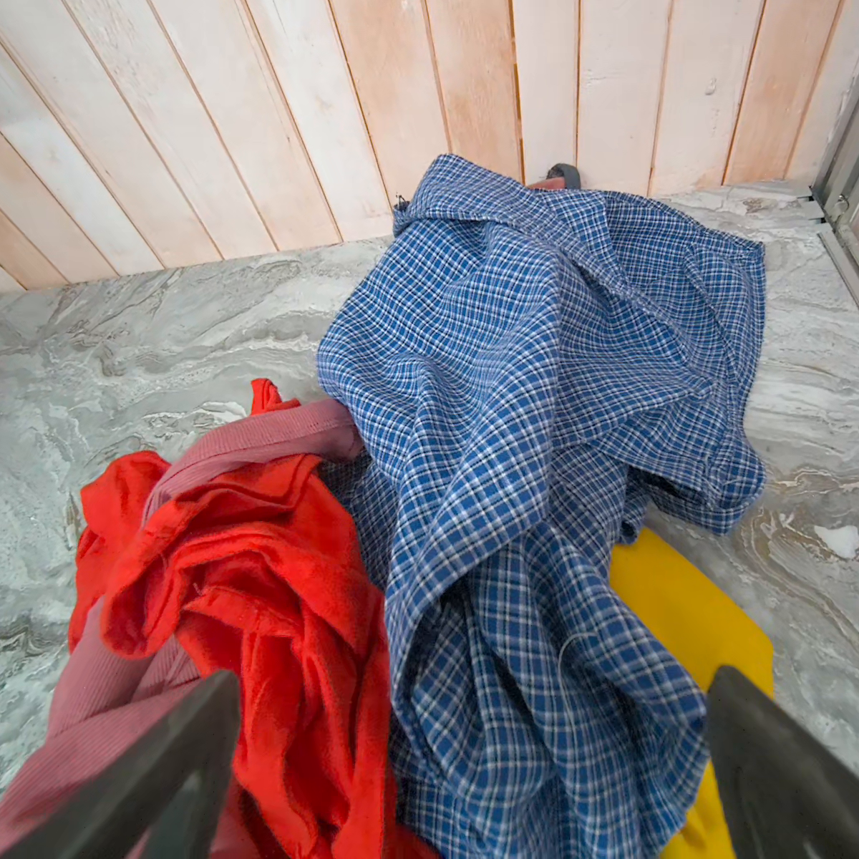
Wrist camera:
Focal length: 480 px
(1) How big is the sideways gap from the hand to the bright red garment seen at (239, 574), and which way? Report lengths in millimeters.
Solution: From here, 86 mm to the left.
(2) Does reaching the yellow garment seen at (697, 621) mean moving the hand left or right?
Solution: The answer is right.
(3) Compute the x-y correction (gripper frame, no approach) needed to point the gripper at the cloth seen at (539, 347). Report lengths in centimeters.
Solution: The sideways and vertical offset from the gripper's axis to the cloth seen at (539, 347) is 3.0 cm to the right and 2.5 cm up.
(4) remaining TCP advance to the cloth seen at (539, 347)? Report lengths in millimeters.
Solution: 125 mm.
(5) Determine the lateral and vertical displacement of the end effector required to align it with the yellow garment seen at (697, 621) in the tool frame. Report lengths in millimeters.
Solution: To line the gripper up with the yellow garment seen at (697, 621) in its own frame, it should move 101 mm to the right and 80 mm down.
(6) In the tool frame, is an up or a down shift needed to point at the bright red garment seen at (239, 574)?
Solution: To aim directly at the bright red garment seen at (239, 574), the end effector must shift, in its own frame, down.
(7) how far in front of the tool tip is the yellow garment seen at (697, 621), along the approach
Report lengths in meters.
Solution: Approximately 0.087 m.
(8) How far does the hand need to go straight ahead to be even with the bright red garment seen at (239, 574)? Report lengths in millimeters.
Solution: It's 78 mm.
